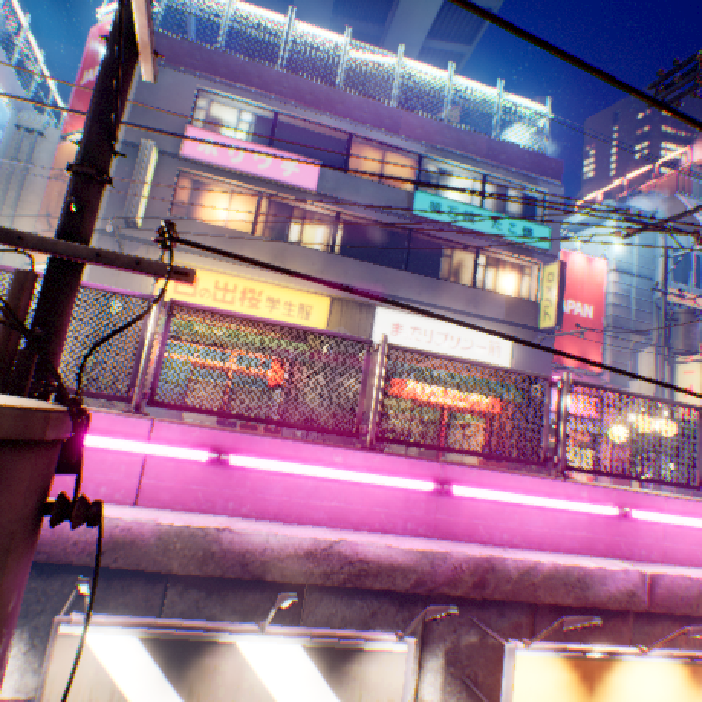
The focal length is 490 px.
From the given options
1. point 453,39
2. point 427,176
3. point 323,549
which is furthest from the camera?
point 453,39

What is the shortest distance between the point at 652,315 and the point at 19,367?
25.6 m

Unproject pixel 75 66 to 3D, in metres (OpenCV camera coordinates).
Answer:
(-22.01, -22.73, 36.49)

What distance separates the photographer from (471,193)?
7198 mm

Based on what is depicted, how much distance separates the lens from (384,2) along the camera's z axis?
1056 inches

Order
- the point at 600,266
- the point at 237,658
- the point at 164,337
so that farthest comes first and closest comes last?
the point at 600,266 > the point at 164,337 > the point at 237,658

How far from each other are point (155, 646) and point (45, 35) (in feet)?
148

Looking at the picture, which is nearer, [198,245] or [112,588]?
[198,245]

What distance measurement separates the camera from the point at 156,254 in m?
14.7

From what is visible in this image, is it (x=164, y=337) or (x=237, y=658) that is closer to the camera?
(x=237, y=658)

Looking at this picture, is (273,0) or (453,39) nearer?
(273,0)

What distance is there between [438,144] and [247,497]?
16796 mm

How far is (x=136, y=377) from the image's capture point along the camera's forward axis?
499 centimetres

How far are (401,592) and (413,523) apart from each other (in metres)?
0.70

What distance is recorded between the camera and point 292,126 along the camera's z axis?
56.3 feet

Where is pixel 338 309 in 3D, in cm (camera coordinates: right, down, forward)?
(-47, -145, 1669)

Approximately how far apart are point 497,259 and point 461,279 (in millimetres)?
1869

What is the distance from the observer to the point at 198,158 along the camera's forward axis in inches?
598

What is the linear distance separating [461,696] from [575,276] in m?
19.9

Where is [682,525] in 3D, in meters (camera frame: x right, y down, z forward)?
(4.01, 2.10, 6.37)

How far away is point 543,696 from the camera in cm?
444

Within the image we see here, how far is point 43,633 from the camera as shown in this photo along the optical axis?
12.6ft

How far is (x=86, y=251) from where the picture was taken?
276 centimetres
